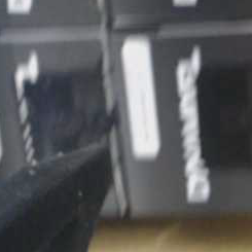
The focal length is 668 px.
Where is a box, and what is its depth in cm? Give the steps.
Position in the image: (194, 120)
Edge pixels: (190, 34), (199, 214)
Size in the image = sqrt((199 - 190)^2 + (214 - 34)^2) = 180 px
Real size ≈ 5.8 cm
Depth = focal length * real size / size in the image = 668 * 5.8 / 180 = 21.5 cm
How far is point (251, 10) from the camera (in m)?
0.19
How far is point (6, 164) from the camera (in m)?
0.21
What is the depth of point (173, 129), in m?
0.20
